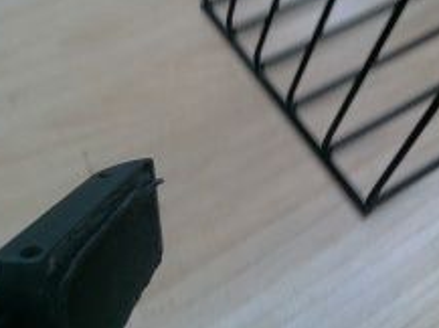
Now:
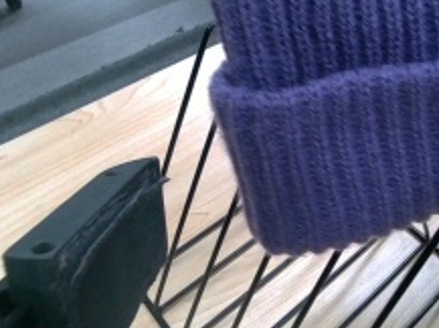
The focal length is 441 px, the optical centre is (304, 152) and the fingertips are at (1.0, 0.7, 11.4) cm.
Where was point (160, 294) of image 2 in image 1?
[231, 18]
